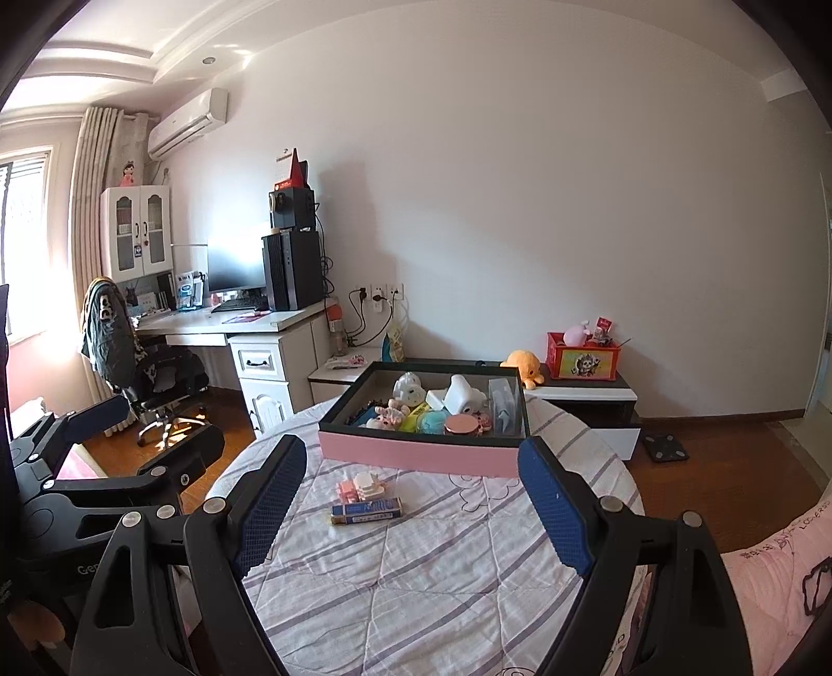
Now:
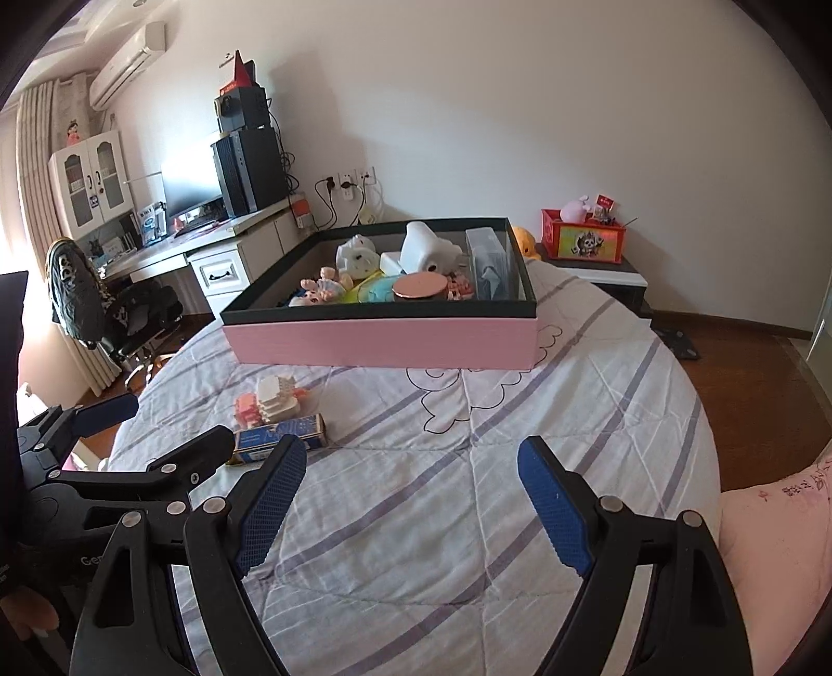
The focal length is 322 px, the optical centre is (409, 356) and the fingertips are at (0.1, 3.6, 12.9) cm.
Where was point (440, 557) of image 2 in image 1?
[473, 571]
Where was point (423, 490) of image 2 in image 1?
[462, 540]
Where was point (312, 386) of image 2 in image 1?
[387, 480]
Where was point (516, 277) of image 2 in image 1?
[520, 418]
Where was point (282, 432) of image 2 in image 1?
[376, 506]
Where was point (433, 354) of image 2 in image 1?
[466, 467]
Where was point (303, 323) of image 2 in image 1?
[378, 440]
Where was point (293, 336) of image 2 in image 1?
[370, 447]
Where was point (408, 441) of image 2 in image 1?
[452, 515]
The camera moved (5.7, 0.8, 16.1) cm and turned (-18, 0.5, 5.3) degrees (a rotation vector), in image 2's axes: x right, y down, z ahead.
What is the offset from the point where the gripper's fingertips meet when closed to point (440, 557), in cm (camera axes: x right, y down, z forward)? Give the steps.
In image 1: (473, 571)
Lens distortion: too large to triangulate
Estimated depth ≈ 13.9 cm
Right of the camera ≈ 1.6 cm
Down from the camera ≈ 10.1 cm
From the fingertips = (right, down, depth) − fingertips = (1.6, 10.1, 13.9) − (0.1, 3.6, 12.9) = (1.5, 6.5, 1.0) cm
Between the fingers? no
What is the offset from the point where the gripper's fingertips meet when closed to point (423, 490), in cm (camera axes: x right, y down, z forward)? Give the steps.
In image 1: (462, 540)
Lens distortion: too large to triangulate
Estimated depth ≈ 17.2 cm
Right of the camera ≈ 0.7 cm
Down from the camera ≈ 7.6 cm
From the fingertips = (right, down, depth) − fingertips = (0.7, 7.6, 17.2) − (0.1, 3.6, 12.9) = (0.6, 4.0, 4.3) cm
Between the fingers? no
